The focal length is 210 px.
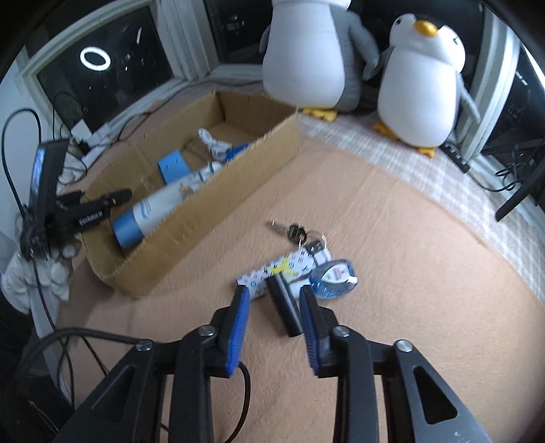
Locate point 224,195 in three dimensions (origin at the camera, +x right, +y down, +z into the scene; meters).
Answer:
(-0.046, -0.038, 0.189)

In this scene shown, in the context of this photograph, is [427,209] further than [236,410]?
Yes

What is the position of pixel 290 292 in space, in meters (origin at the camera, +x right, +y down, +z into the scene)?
(0.013, 0.043, 0.158)

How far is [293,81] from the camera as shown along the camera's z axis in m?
0.25

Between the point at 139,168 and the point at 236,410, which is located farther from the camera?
the point at 139,168

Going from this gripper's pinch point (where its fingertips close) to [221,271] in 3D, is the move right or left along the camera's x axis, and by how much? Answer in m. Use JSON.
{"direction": "left", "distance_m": 0.050}

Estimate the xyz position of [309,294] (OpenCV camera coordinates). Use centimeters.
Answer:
(1.8, 3.0, 10.3)

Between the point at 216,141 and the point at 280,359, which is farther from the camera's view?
the point at 216,141

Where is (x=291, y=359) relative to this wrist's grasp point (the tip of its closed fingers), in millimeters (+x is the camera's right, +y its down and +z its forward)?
(13, 63, 20)

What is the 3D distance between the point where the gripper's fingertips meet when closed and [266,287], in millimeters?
40

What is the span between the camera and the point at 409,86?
0.17 m

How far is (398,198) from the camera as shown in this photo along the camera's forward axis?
20.7 cm

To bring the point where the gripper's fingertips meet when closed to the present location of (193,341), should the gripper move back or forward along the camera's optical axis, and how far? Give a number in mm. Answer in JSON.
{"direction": "back", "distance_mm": 61}

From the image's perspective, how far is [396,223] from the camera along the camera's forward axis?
0.19 metres

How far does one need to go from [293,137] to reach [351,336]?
0.678 ft

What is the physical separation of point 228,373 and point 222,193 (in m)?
0.15

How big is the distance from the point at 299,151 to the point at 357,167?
7.7cm

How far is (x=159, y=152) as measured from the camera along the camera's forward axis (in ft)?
0.84

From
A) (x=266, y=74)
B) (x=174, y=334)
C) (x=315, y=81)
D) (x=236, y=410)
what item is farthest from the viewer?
(x=266, y=74)

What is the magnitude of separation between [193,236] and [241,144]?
0.491ft

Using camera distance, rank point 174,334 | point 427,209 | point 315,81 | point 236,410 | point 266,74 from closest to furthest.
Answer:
point 236,410 < point 174,334 < point 427,209 < point 315,81 < point 266,74

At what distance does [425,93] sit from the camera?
161 millimetres

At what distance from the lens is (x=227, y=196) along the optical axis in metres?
0.19

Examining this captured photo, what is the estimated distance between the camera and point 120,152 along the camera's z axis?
0.34 metres

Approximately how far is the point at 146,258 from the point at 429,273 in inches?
10.28

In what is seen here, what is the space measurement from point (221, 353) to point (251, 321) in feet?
0.34

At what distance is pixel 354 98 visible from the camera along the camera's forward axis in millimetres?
255
